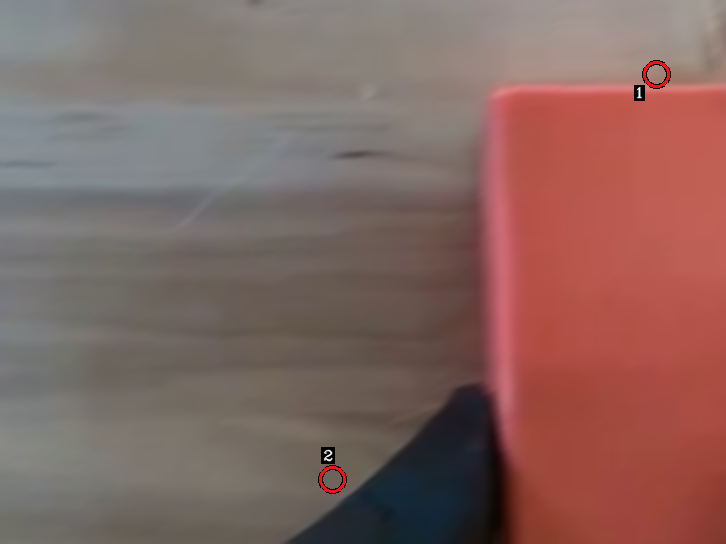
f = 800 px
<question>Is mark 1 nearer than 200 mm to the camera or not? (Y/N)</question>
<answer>Y</answer>
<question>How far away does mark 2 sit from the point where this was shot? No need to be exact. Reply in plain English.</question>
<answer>Roughly 118 mm.</answer>
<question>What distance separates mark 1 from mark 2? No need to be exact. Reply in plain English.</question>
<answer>Estimated: 75 mm.</answer>
